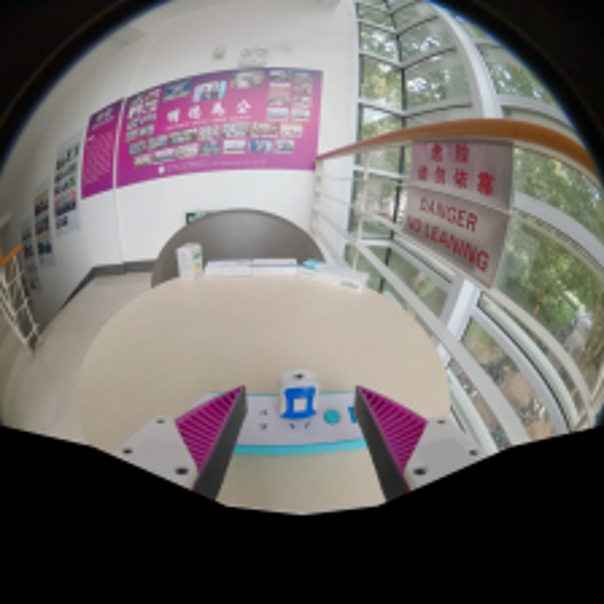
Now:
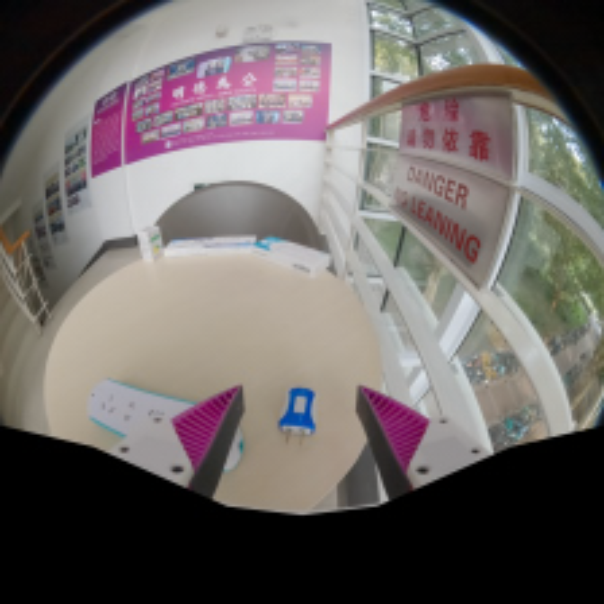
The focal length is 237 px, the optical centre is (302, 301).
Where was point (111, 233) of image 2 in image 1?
[100, 259]
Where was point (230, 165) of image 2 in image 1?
[223, 194]
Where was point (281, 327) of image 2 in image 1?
[355, 331]
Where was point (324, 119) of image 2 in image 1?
[314, 149]
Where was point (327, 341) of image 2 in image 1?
[393, 338]
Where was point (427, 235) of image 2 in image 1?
[442, 254]
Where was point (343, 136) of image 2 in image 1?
[333, 166]
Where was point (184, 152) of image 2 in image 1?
[177, 178]
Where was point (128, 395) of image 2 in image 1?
[248, 401]
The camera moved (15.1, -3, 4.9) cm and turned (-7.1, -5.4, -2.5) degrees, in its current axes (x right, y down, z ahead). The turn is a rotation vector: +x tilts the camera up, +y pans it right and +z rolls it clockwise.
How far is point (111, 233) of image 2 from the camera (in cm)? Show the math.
In image 1: (100, 259)
Lens distortion: too large to triangulate
Estimated depth ≈ 215.5 cm
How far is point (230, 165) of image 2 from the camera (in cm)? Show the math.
In image 1: (223, 194)
Lens distortion: too large to triangulate
Estimated depth ≈ 190.3 cm
